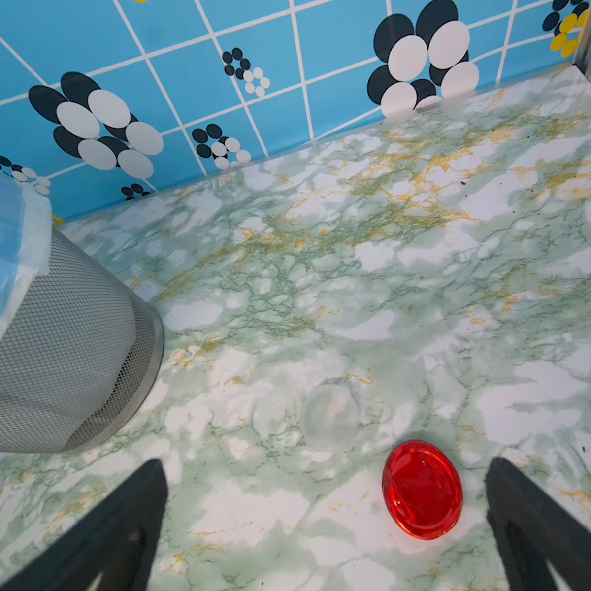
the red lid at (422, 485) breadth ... 6 cm
